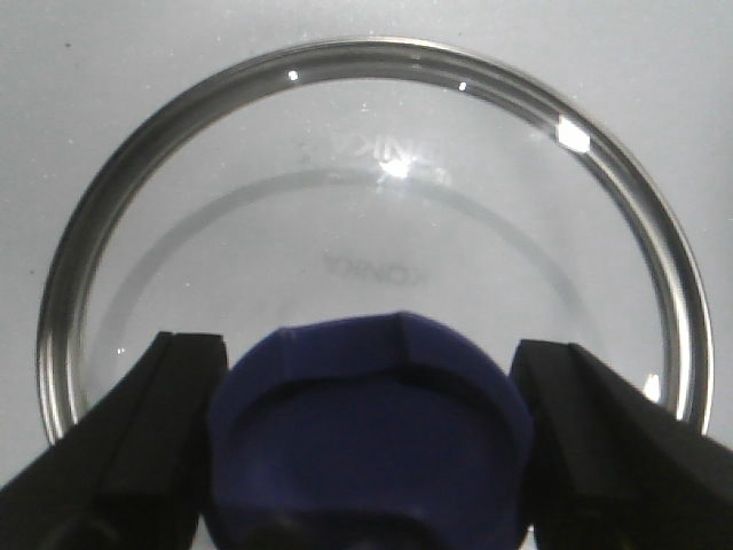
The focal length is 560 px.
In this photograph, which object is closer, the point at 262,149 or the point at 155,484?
the point at 155,484

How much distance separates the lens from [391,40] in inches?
6.51

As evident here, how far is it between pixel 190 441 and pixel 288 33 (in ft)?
0.453

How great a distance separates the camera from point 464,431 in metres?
0.084

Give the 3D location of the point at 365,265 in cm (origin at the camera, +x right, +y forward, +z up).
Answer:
(-0.1, 18.2, -0.5)

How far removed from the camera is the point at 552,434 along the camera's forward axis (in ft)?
0.275

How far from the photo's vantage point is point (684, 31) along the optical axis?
185 millimetres

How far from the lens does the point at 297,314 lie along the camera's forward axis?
0.181 metres

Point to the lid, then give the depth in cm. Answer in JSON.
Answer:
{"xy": [367, 229], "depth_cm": 18.2}

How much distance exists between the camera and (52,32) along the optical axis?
17.7 cm

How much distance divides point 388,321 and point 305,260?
0.099 meters

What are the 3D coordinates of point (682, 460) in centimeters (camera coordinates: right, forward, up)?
(4.0, 7.2, -2.7)

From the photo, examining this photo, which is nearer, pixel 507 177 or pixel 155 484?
pixel 155 484

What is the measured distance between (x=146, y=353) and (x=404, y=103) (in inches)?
4.69

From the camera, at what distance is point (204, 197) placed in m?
0.179

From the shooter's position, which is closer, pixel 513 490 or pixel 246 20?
pixel 513 490

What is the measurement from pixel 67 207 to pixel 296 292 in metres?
0.076

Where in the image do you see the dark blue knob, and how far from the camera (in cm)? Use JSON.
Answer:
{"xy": [372, 441], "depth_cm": 8.3}

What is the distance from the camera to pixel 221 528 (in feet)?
0.263
